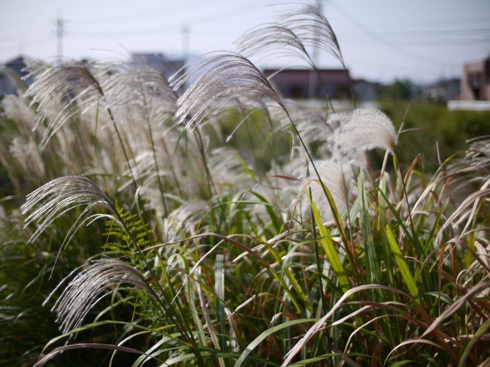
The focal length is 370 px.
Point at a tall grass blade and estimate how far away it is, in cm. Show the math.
Location: (403, 265)
Endpoints: (385, 226), (419, 303)
Apparent size = √((419 − 385)² + (303 − 226)²) = 84 px
True size ≈ 22.7 cm
Distance from the camera = focal length × true size / apparent size = 370 × 22.7 / 84 = 100.0 cm
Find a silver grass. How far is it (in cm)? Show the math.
Location: (220, 85)
Endpoints: (177, 101), (261, 73)
Apparent size = √((261 − 177)² + (101 − 73)²) = 89 px
True size ≈ 21.3 cm
Distance from the camera = focal length × true size / apparent size = 370 × 21.3 / 89 = 88.6 cm
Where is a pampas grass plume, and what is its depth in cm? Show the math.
Location: (362, 131)
Endpoints: (333, 131), (395, 131)
Apparent size = 395 − 333 = 62 px
True size ≈ 17.2 cm
Distance from the camera = focal length × true size / apparent size = 370 × 17.2 / 62 = 102.6 cm
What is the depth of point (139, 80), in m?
1.398
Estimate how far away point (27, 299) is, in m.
1.524
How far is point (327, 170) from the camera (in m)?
1.144
